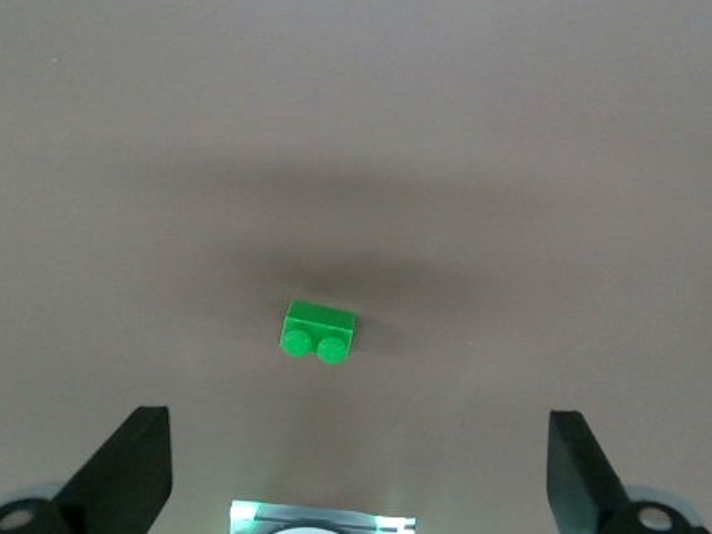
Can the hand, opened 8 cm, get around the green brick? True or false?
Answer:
True
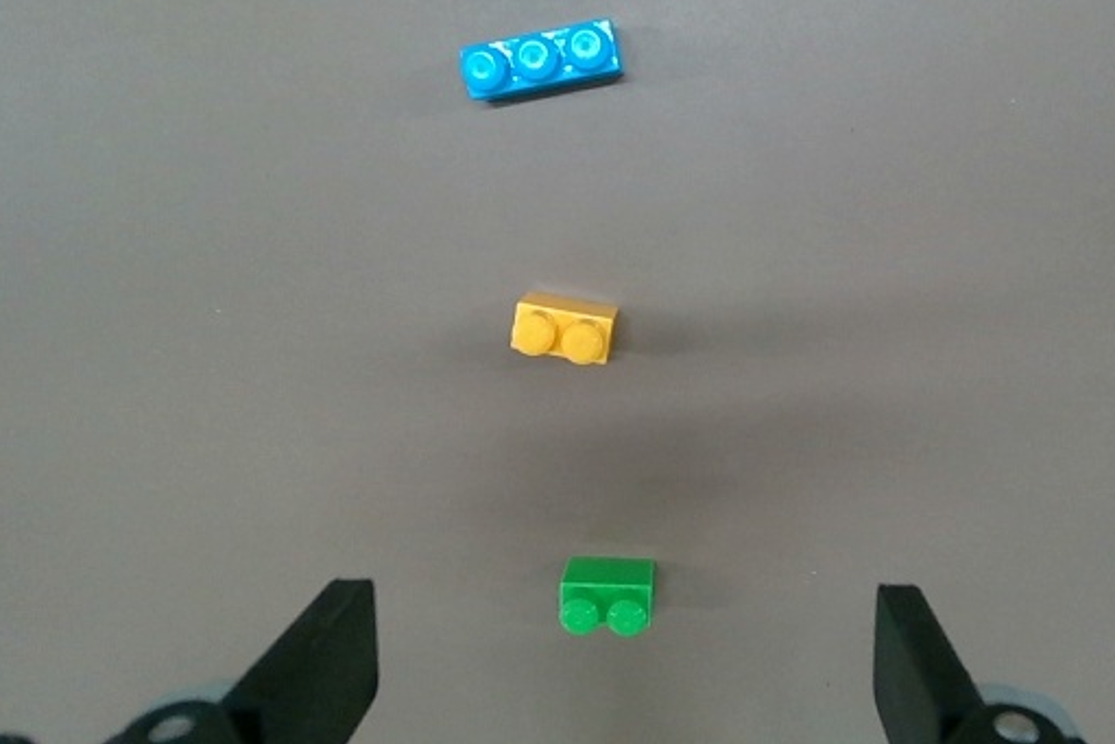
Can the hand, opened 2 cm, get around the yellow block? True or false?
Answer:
False
